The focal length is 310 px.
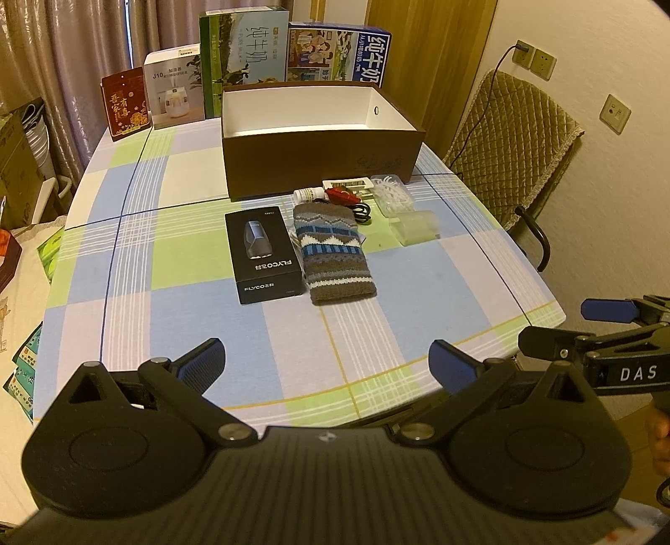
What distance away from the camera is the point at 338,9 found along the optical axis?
80.7 cm

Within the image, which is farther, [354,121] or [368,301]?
[354,121]

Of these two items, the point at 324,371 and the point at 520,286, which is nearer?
the point at 324,371

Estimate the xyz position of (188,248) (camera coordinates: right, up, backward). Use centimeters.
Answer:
(-20.3, 2.6, -42.8)

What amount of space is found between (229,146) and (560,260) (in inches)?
40.86

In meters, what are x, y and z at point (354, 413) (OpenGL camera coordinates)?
(0.030, -0.158, -0.308)

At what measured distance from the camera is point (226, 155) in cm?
43.2

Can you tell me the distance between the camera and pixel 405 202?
0.509 metres

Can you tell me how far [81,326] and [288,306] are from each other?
0.290 m

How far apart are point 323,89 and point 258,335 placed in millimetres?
543

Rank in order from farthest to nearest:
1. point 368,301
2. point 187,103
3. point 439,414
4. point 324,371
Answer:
point 187,103
point 368,301
point 324,371
point 439,414

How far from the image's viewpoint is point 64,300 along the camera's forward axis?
336 mm

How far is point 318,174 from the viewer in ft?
1.671

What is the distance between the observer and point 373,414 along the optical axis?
1.017ft

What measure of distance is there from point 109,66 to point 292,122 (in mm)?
1236

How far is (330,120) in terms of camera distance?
68.5cm

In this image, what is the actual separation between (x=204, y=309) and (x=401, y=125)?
1.606 ft

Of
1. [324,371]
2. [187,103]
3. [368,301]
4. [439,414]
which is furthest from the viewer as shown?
[187,103]

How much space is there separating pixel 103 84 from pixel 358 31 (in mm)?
637

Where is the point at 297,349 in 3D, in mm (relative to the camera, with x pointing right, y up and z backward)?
(-33, -95, -351)

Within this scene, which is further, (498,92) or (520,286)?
(498,92)

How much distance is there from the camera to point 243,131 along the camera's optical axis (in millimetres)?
644

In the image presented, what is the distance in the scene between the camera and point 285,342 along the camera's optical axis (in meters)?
0.354
